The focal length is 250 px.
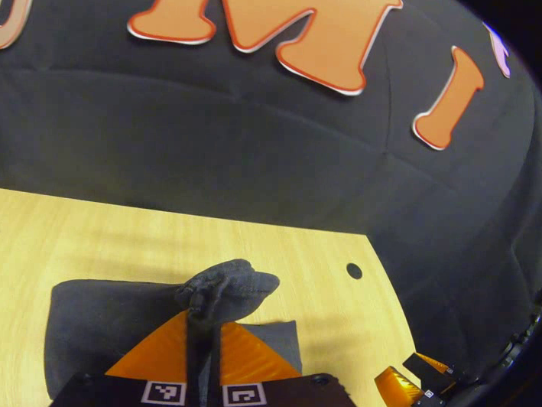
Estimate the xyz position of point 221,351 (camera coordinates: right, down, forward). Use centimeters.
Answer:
(-1.9, 8.2, 9.8)

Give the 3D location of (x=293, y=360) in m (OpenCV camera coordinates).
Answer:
(0.062, 0.309, 0.351)

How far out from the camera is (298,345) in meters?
0.38

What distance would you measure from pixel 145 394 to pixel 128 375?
0.065ft

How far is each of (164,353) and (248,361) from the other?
40mm

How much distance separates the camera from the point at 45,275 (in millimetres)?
259

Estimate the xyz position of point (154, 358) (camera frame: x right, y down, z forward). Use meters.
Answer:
(-0.047, 0.080, 0.080)

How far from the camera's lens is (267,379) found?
0.08 meters

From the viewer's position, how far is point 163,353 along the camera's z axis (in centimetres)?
8.6

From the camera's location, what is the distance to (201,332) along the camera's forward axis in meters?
0.12

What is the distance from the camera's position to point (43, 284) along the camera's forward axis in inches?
9.69

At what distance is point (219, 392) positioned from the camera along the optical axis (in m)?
0.06

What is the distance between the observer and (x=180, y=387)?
0.200ft

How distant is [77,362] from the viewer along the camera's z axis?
0.18m

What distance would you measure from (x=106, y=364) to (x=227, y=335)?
0.25 meters
